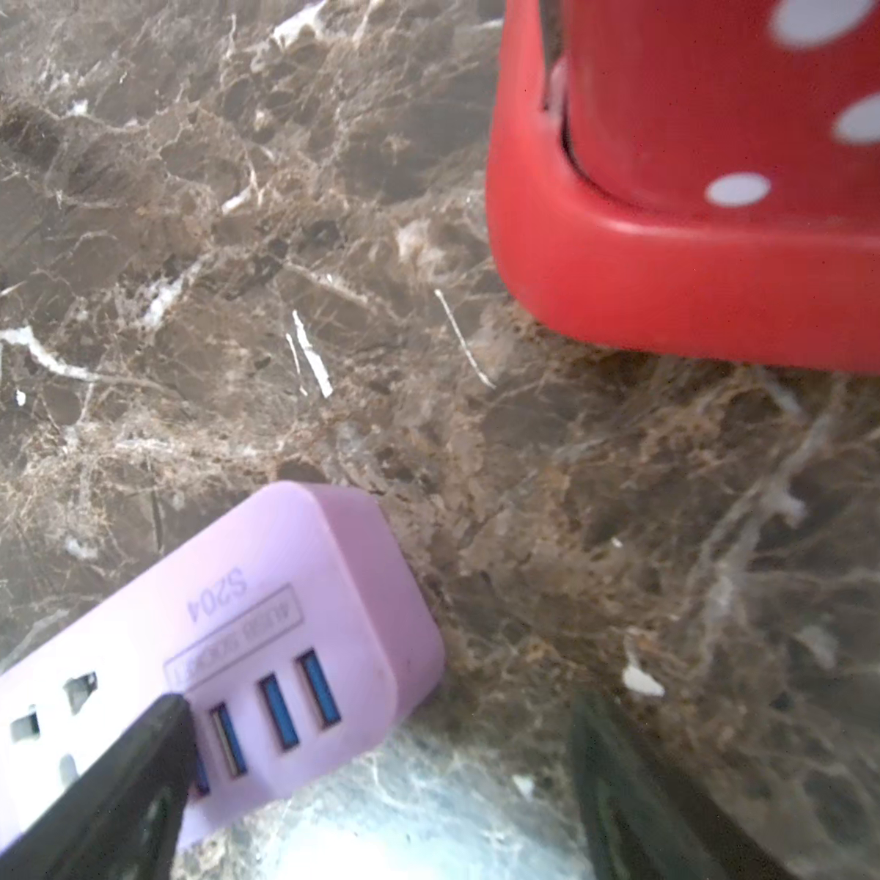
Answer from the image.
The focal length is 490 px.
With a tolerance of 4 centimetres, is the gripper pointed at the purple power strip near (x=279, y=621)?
yes

